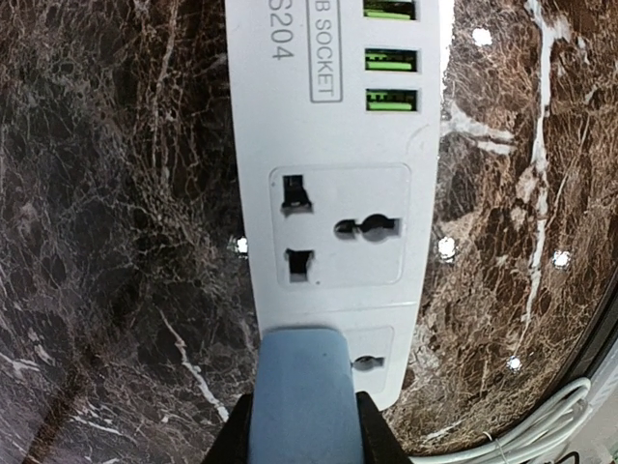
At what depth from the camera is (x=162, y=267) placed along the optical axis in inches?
4.73

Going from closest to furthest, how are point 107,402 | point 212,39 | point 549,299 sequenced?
1. point 212,39
2. point 549,299
3. point 107,402

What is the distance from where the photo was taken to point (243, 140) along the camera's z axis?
0.232 feet

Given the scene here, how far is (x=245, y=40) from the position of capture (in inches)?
2.40

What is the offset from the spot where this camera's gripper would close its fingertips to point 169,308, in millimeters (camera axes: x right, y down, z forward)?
(-57, -22, 36)

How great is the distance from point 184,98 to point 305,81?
0.049m

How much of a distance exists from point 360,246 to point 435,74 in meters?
0.046

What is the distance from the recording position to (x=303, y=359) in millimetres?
83

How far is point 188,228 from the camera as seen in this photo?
4.47 inches

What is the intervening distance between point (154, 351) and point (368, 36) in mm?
150

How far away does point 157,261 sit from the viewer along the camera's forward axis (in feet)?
0.390

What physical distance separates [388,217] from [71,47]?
0.117 m

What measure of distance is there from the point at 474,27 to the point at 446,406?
19.4cm

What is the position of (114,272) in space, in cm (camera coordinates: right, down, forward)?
(-7.6, 1.6, 12.1)

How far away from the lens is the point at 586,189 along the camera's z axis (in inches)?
4.38

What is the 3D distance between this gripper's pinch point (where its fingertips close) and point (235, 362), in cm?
6.0

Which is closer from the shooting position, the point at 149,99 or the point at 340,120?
the point at 340,120

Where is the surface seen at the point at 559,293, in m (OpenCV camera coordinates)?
(0.136, 0.032, 0.136)

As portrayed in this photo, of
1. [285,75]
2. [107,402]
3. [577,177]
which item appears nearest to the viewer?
[285,75]

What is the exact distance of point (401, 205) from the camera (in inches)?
3.06

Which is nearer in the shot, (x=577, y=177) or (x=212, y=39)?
(x=212, y=39)

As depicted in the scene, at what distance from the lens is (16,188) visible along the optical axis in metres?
0.103

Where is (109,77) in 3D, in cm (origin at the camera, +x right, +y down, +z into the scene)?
(-6.4, -5.2, 8.9)

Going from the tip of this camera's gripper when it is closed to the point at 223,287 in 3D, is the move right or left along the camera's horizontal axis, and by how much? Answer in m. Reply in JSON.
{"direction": "left", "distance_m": 0.032}

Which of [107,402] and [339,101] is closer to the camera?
[339,101]

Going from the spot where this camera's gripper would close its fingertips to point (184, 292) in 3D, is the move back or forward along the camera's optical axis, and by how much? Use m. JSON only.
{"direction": "forward", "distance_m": 0.033}

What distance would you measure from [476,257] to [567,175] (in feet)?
0.184
